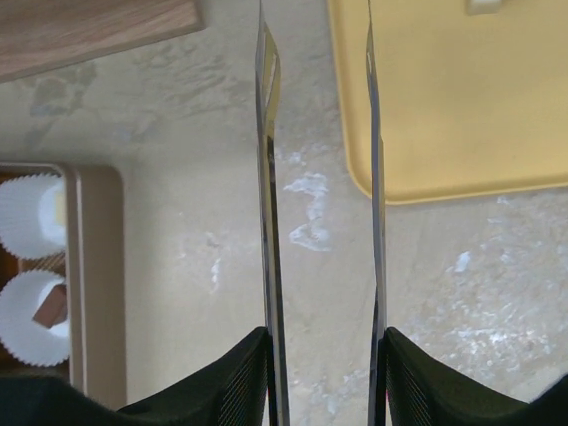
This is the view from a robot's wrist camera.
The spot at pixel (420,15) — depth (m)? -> 0.30 m, roughly.
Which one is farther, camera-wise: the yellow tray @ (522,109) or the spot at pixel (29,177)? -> The spot at pixel (29,177), it's more distant.
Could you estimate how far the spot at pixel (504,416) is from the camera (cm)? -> Depth: 4 cm.
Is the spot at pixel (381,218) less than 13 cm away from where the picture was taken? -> No.
